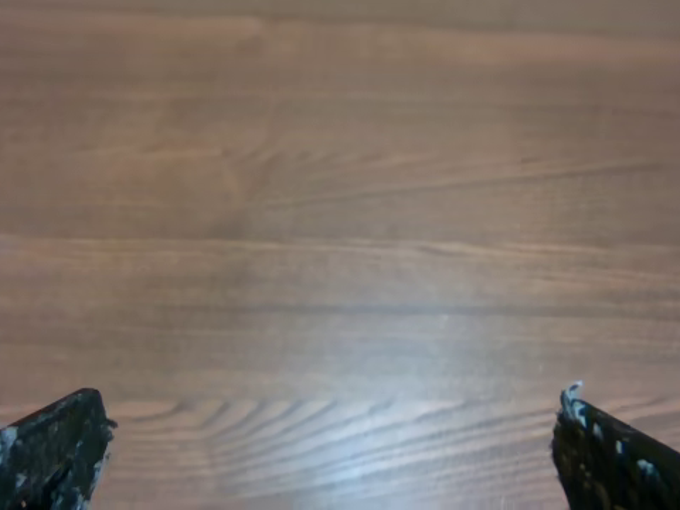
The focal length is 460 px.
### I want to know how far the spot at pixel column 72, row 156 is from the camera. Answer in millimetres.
512 mm.

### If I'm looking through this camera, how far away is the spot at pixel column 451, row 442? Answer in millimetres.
393 mm.

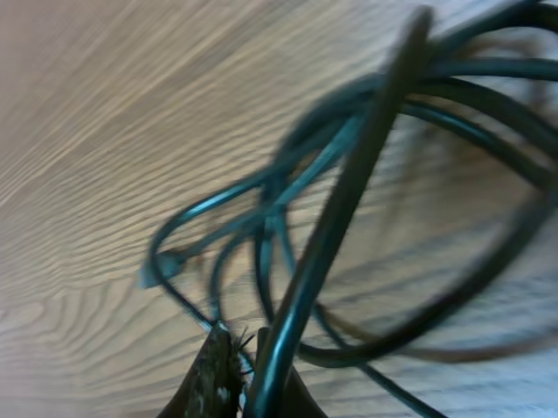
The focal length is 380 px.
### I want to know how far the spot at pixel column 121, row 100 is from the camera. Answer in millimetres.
207 mm.

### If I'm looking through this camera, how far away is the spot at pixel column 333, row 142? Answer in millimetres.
145 mm.

